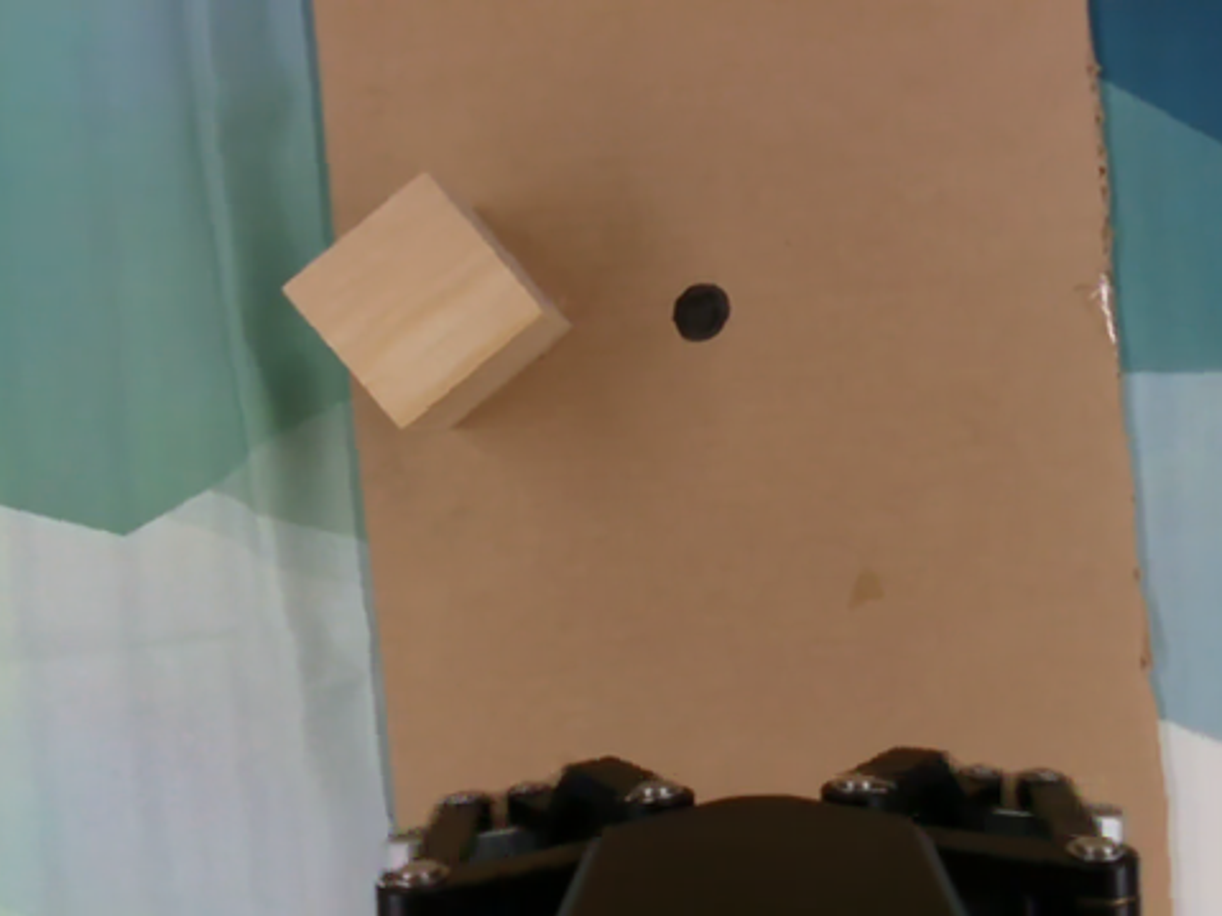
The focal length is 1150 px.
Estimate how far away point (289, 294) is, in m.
0.368
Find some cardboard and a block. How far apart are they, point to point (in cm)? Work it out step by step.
Cardboard: at (751, 552), depth ≈ 42.8 cm
Block: at (417, 297), depth ≈ 36.8 cm
Gap in the image plane ≈ 13.6 cm
Depth gap = 42.8 − 36.8 = 6.0 cm
Total distance = √(gap in the image plane² + depth gap²) = √(13.6² + 6.0²) = 14.9 cm
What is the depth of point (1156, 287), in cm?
43.5
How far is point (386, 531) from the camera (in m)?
0.430
